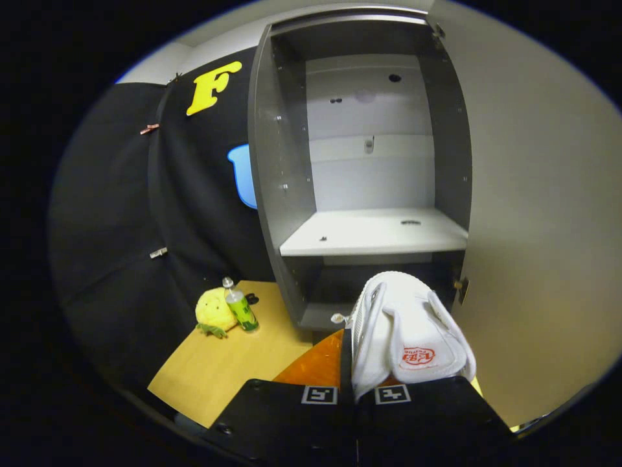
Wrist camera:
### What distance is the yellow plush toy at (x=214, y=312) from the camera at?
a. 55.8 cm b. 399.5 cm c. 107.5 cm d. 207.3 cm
a.

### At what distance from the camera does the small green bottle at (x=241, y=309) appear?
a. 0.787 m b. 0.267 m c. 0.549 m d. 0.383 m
c.

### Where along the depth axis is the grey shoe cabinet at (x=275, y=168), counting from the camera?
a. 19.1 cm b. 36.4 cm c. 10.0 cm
b.

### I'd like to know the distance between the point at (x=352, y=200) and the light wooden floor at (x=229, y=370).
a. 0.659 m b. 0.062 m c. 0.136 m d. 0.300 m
a.

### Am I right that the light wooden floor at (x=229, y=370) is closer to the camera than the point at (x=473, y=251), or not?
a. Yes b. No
b.

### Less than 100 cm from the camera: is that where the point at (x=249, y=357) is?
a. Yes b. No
a.

